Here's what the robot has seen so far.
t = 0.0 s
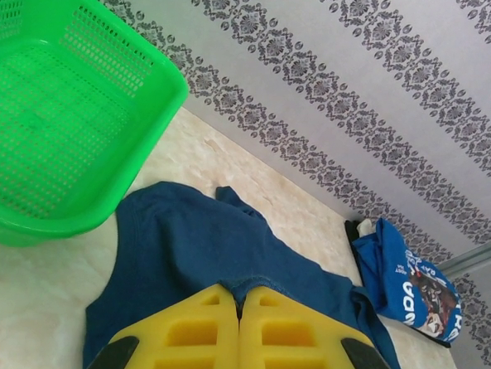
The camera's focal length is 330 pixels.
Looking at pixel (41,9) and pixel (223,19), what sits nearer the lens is pixel (41,9).
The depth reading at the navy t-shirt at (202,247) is 44 centimeters.
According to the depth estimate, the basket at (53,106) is 43 centimeters from the camera.
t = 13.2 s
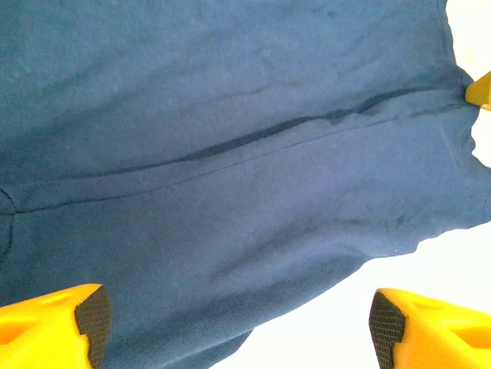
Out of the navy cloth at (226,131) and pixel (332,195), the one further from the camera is pixel (332,195).
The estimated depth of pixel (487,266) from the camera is 35 centimeters.
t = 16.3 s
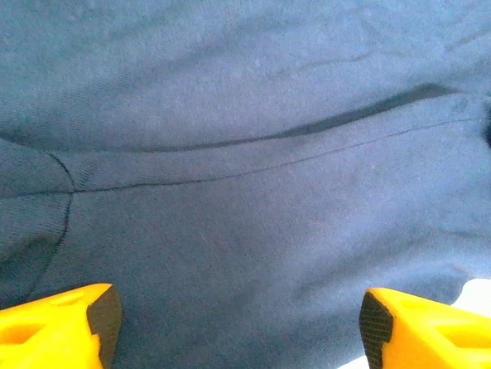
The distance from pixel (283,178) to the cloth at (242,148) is 2 centimeters.
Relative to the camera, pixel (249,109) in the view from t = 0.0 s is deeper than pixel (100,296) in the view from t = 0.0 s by 32 centimeters.
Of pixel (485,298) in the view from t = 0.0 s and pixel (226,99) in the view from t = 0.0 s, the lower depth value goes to pixel (226,99) in the view from t = 0.0 s.
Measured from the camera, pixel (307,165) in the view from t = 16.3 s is 14 centimeters away.
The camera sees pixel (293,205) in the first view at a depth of 71 centimeters.
